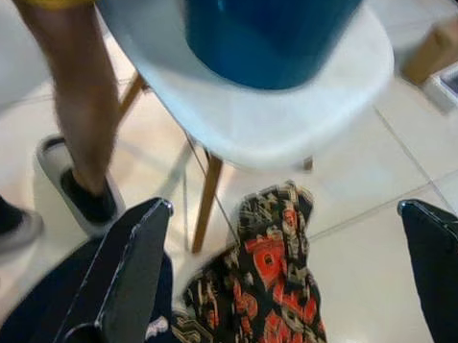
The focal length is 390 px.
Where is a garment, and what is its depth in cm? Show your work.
Pixel: (253, 299)
Opposite edges: (185, 300), (316, 286)
Size in pixels = sqrt((316 - 185)**2 + (300 - 286)**2) = 132 px
Real size ~ 25.9 cm
Depth = focal length * real size / size in pixels = 390 * 25.9 / 132 = 76.5 cm
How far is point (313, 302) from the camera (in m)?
0.775
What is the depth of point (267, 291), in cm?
74.0
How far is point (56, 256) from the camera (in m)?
0.723
